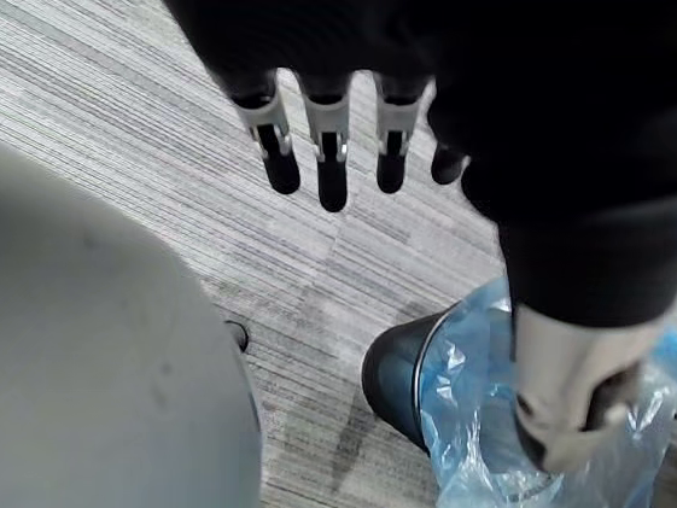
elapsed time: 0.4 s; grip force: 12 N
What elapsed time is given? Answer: 0.4 s
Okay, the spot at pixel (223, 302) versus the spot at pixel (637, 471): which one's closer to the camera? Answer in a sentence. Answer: Of the spot at pixel (223, 302) and the spot at pixel (637, 471), the lower depth value goes to the spot at pixel (637, 471).
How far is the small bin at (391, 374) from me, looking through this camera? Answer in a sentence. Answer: The range from the camera to the small bin at (391, 374) is 0.481 m.
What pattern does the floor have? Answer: The floor has thin, streaky stripes in shades of grey.
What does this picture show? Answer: A black and silver robotic hand hangs over a grey striped floor, with a rounded white surface on the left and a dark bin with a translucent blue liner at the lower right.
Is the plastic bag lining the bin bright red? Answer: No, it is translucent blue.
